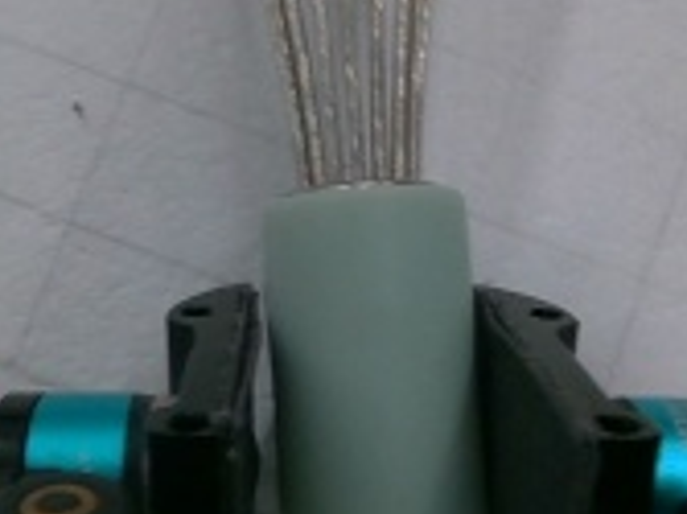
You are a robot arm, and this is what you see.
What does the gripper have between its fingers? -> A grey-green whisk handle
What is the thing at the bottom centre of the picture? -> It is a smooth grey-green handle, apparently belonging to a whisk.
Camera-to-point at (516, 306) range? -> About 9.0 centimetres.
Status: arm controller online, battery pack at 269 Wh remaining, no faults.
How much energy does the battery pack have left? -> The battery pack has 269 Wh remaining.
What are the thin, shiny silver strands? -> They are metal wires that look like those of a whisk.
